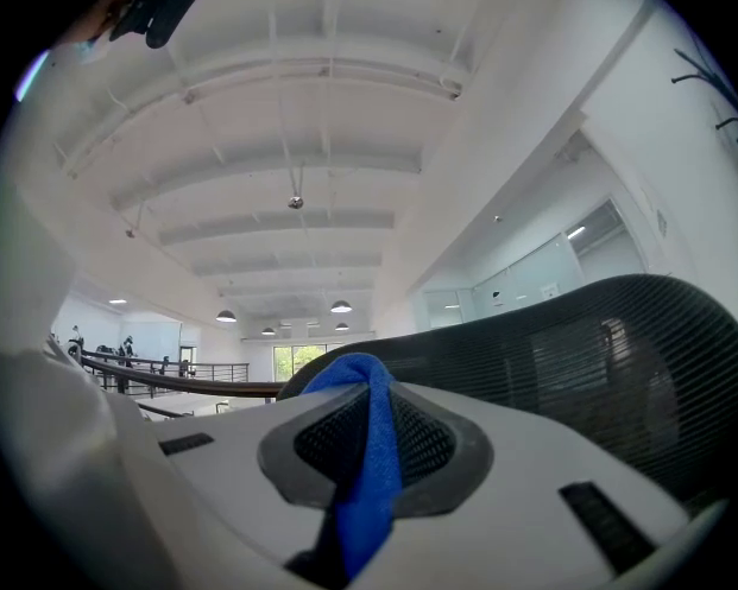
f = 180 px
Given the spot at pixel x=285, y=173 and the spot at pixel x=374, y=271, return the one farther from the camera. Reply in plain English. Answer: Of the spot at pixel x=285, y=173 and the spot at pixel x=374, y=271, the one with the larger depth is the spot at pixel x=374, y=271.
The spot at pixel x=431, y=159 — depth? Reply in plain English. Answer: The camera depth at the spot at pixel x=431, y=159 is 2.00m.
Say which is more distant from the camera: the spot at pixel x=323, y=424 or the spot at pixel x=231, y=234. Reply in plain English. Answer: Depth comparison of the spot at pixel x=323, y=424 and the spot at pixel x=231, y=234: the farther is the spot at pixel x=231, y=234.
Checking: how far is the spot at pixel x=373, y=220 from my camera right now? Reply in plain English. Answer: By my estimate, the spot at pixel x=373, y=220 is 3.55m from the camera.
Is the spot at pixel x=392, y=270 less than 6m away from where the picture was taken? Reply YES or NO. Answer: YES
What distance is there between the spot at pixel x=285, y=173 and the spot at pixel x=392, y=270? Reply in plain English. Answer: The direct distance between the spot at pixel x=285, y=173 and the spot at pixel x=392, y=270 works out to 2.81m.
